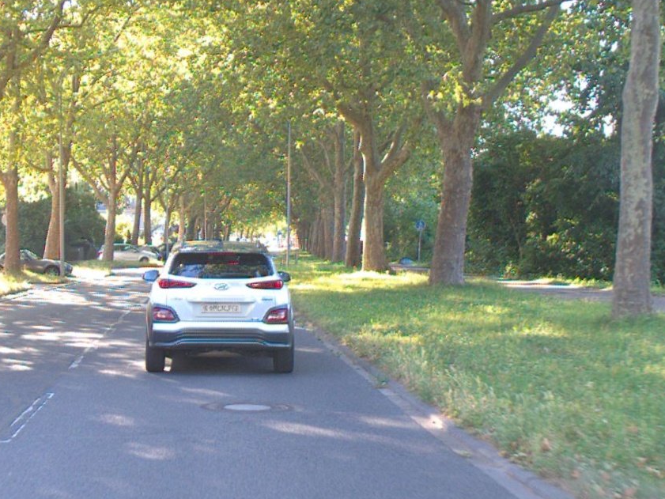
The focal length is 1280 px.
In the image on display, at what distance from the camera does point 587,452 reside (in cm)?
893

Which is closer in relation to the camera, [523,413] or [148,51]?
[523,413]

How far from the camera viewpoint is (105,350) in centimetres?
1826

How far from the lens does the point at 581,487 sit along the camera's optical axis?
8.08 metres

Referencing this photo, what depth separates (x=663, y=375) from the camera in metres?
12.3

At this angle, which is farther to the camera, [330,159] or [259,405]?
[330,159]

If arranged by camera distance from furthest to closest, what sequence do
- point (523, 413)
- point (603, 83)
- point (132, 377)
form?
point (603, 83), point (132, 377), point (523, 413)

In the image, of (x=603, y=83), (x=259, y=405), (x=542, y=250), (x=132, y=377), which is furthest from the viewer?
(x=542, y=250)

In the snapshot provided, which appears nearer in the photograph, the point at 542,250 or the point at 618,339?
the point at 618,339

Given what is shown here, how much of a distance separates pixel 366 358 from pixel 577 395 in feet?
19.7

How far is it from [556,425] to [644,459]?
1.37m

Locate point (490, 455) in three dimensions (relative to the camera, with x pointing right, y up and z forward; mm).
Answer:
(1196, -1492, 9854)

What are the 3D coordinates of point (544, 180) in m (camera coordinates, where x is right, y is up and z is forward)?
(8.02, 2.50, 49.50)

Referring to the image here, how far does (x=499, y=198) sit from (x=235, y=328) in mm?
41315

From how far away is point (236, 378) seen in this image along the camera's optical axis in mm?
14767

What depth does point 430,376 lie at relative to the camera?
12736mm

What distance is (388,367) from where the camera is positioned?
51.5ft

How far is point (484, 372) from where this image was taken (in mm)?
13375

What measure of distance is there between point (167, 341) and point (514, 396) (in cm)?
452

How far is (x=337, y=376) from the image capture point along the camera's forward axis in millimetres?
15231

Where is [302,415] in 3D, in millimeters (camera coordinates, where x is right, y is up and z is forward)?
(-281, -1448, 11694)

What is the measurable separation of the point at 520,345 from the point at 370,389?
8.37ft

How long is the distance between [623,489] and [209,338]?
735cm
